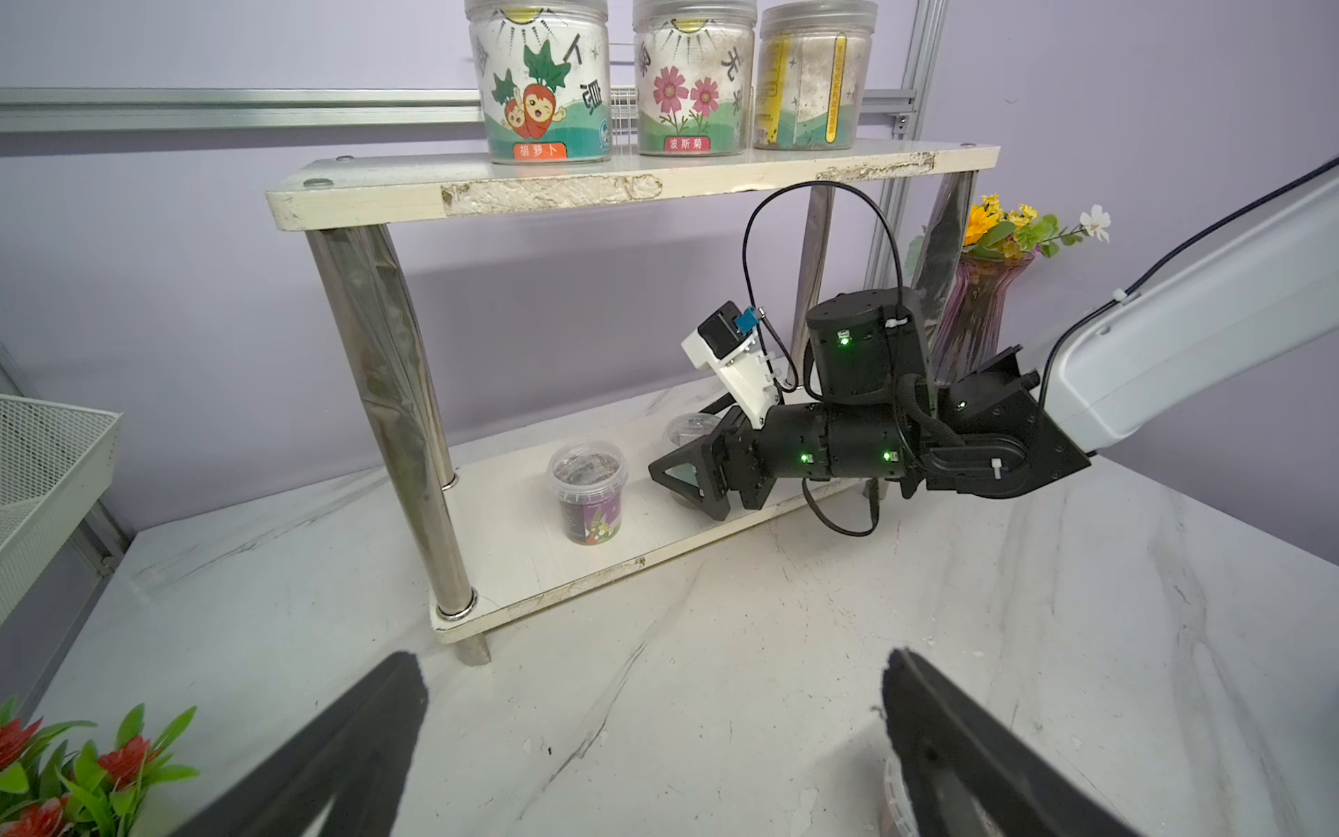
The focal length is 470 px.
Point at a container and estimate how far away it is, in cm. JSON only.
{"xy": [541, 50], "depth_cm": 25.9}
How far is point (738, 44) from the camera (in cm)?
30.7
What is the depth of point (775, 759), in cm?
33.5
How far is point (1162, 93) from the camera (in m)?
0.530
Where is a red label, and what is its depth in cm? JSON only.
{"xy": [527, 149], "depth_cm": 28.2}
